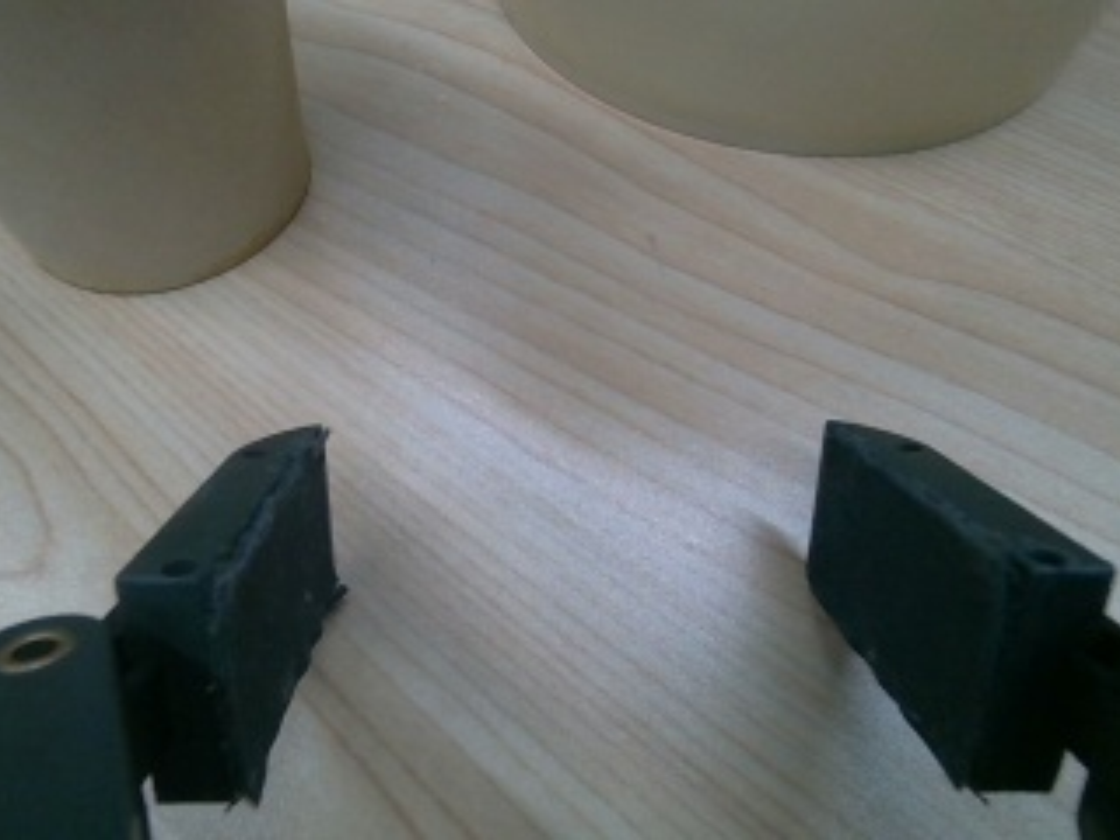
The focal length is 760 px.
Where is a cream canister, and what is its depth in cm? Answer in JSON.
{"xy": [799, 57], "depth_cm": 13.1}
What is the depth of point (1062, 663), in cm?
6.1
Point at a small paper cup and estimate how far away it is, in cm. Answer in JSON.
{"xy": [99, 120], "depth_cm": 10.2}
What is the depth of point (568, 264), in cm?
13.4
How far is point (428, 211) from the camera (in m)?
0.140
